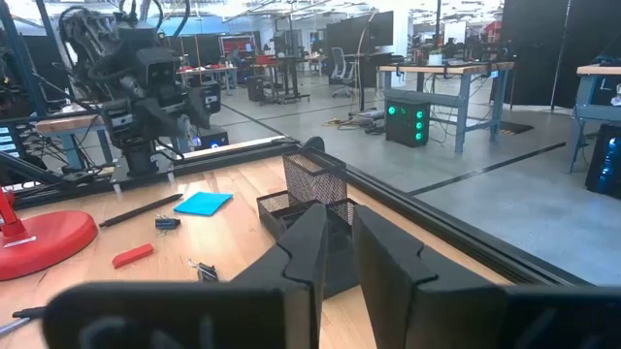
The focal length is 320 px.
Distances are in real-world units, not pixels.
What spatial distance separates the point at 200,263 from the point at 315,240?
0.36 meters

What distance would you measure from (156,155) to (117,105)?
1.015 ft

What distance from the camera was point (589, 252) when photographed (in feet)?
5.34

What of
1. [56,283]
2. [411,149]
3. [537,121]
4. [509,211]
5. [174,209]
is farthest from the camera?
[537,121]

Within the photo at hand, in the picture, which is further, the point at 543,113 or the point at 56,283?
the point at 543,113

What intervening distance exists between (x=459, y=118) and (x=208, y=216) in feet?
10.31

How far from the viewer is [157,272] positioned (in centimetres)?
39.6

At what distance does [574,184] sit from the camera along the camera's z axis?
234.2 cm

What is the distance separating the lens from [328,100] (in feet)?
16.88

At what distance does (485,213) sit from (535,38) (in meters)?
3.47

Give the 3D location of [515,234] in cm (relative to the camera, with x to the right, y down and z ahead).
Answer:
(120.3, 35.5, 181.2)

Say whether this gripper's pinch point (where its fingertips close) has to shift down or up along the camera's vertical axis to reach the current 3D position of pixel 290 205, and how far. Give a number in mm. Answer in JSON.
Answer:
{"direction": "down", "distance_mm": 31}

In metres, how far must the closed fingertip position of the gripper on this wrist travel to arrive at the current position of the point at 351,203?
0.32

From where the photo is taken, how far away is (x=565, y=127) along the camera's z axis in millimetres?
3674

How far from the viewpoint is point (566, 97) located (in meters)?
4.06

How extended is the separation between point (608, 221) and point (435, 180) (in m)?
1.07

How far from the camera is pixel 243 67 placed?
4668mm

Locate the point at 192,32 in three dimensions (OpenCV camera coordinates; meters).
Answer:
(-1.602, -1.941, 4.307)

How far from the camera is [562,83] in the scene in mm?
4048

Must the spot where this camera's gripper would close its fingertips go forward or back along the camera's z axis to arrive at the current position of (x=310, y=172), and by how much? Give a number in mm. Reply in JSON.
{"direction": "forward", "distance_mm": 312}

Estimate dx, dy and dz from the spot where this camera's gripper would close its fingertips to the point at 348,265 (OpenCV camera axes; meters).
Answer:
(0.036, 0.088, 0.255)

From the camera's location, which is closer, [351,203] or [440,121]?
[351,203]

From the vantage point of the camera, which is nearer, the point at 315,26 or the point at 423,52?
the point at 423,52

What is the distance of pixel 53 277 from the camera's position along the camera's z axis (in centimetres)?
39.9

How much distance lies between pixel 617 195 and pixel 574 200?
32.2 cm

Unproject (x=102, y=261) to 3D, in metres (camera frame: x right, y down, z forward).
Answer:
(-0.282, 0.121, 0.426)

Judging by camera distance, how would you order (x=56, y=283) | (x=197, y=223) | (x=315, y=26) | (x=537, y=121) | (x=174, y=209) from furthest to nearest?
(x=315, y=26) > (x=537, y=121) > (x=174, y=209) > (x=197, y=223) > (x=56, y=283)
